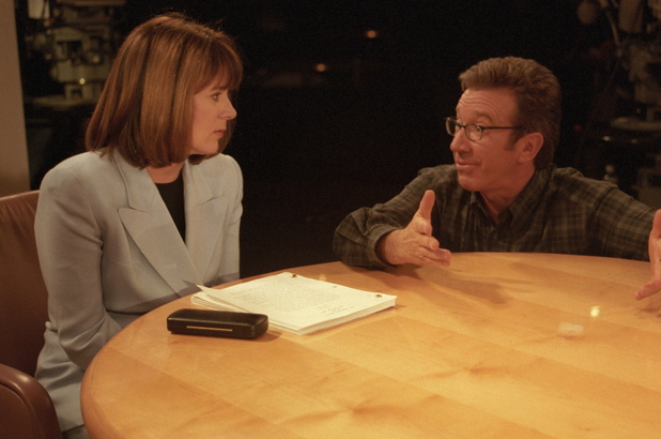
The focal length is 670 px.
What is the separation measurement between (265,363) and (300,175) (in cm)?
73

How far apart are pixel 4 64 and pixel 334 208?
810 mm

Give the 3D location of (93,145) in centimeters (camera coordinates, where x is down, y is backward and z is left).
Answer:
(-17, -151, 53)

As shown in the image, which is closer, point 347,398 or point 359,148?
point 347,398

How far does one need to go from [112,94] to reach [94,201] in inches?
10.6

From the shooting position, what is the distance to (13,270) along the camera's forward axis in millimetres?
1463

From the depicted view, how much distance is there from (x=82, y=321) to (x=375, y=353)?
0.67 m

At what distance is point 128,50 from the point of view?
1.52 metres

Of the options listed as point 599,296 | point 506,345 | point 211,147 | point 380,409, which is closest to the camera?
point 380,409

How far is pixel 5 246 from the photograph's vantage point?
146 cm

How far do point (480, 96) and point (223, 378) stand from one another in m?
1.03

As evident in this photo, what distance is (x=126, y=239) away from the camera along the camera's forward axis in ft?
4.75

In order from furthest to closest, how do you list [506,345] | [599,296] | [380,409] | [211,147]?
1. [211,147]
2. [599,296]
3. [506,345]
4. [380,409]

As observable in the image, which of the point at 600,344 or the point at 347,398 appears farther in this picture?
the point at 600,344

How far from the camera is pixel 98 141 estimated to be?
1501 mm

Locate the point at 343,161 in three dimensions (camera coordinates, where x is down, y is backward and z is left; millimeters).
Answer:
(-146, -1667, -34)

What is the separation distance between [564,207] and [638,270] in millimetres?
313

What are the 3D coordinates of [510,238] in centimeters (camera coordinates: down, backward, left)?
(5, -179, -49)

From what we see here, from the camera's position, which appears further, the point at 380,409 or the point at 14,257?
the point at 14,257

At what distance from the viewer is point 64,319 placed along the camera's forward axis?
1389 mm

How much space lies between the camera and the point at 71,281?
4.55 ft

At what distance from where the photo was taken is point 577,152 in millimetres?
1660

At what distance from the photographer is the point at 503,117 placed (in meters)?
1.73
